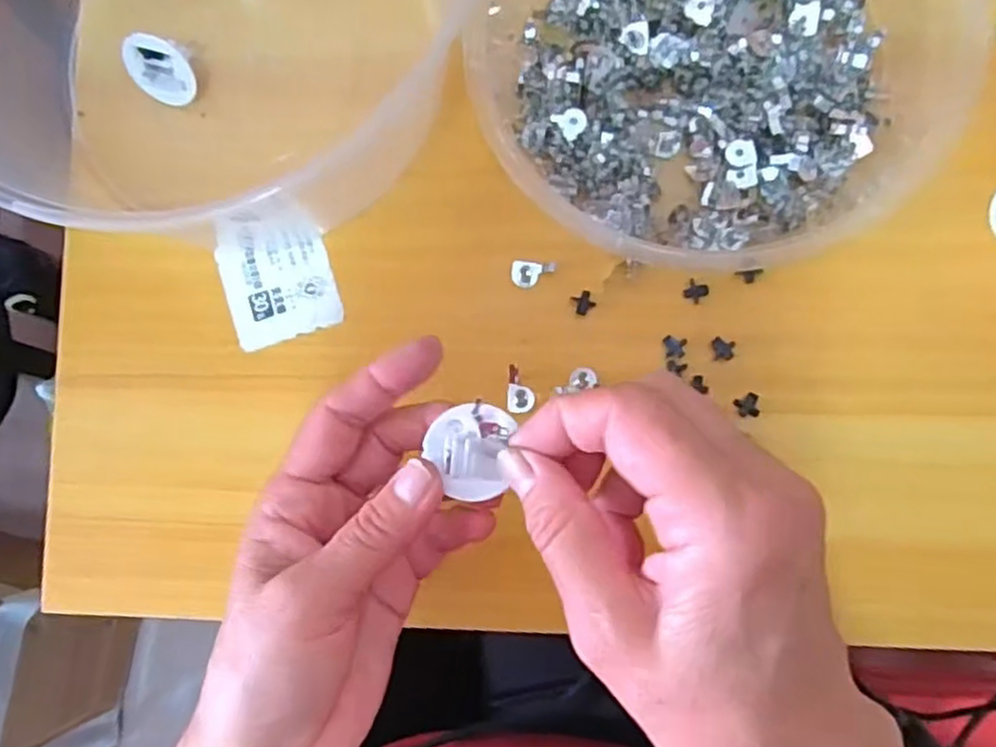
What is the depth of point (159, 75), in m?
0.322
